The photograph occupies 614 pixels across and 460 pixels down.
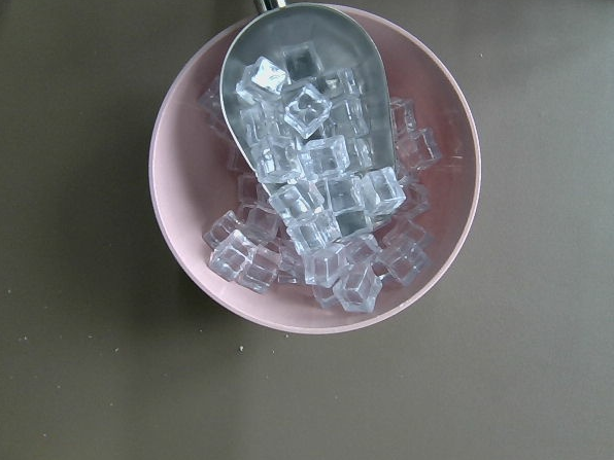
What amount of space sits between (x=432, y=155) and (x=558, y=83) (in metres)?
0.149

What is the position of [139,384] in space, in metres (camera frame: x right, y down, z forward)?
(-0.132, 0.122, 0.376)

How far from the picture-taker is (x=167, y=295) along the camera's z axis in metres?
0.379

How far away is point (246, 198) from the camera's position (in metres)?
0.355

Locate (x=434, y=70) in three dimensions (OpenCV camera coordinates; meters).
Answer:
(0.078, -0.098, 0.291)

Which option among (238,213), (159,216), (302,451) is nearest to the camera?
(159,216)

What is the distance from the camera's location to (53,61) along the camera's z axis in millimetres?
385

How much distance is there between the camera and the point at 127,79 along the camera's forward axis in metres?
0.385

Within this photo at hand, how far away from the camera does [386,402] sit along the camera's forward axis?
0.375 metres

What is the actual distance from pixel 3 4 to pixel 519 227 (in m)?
0.454

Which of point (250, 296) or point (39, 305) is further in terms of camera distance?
point (39, 305)

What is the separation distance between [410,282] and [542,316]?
149mm

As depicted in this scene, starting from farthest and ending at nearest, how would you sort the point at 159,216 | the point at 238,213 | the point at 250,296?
the point at 238,213
the point at 250,296
the point at 159,216

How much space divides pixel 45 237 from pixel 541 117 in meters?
0.408

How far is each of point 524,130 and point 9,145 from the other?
41.4cm

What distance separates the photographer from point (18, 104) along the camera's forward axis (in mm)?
384

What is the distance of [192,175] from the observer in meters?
0.326

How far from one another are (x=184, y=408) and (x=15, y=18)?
34.3 cm

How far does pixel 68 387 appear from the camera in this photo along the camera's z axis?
37.6 cm

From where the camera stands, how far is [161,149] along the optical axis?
291 millimetres

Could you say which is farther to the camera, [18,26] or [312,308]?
[18,26]

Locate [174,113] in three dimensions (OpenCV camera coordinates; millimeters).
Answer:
(-82, -72, 295)
